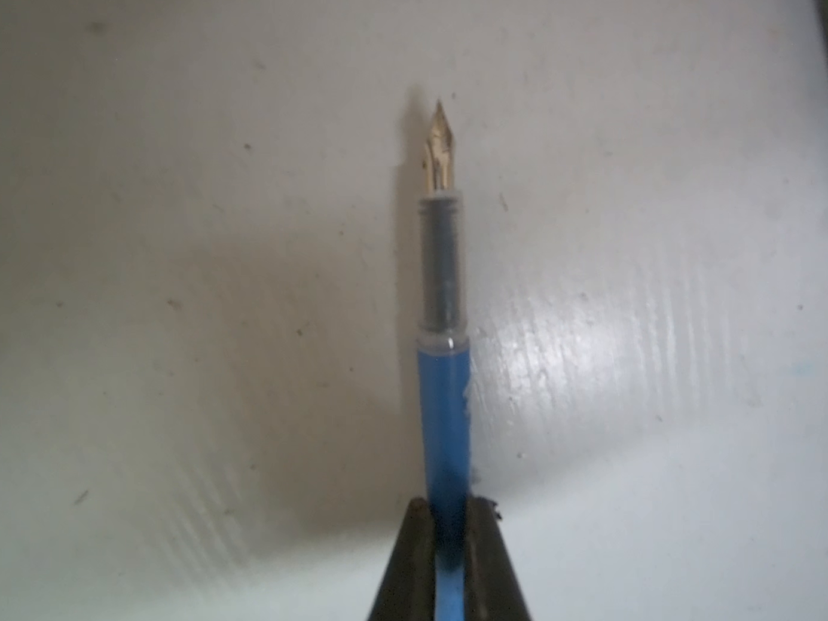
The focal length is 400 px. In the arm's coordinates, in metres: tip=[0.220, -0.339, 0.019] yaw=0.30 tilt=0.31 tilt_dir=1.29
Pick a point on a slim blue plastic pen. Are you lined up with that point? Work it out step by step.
Slim blue plastic pen: pixel (444, 409)
Spot straight below the gripper: (446, 521)
Gap right in the picture ~ 0.000 m
Gap up in the picture ~ 0.026 m
Picture right, in the arm's axes = (cos(yaw), sin(yaw)) = (cos(0.30), sin(0.30)) = (0.955, 0.296)
Picture up, in the arm's axes = (-sin(yaw), cos(yaw)) = (-0.296, 0.955)
Move = gap right * picture right + gap up * picture up = 0.000 * (0.955, 0.296) + 0.026 * (-0.296, 0.955) = (-0.008, 0.025) m
New position = tip + move = (0.220, -0.339) + (-0.008, 0.025) = (0.212, -0.314) m
Length of the move = sqrt((-0.008)**2 + 0.025**2) = 0.026 m
Lined up (within 0.02 m)? 0.026 >= 0.02, so no
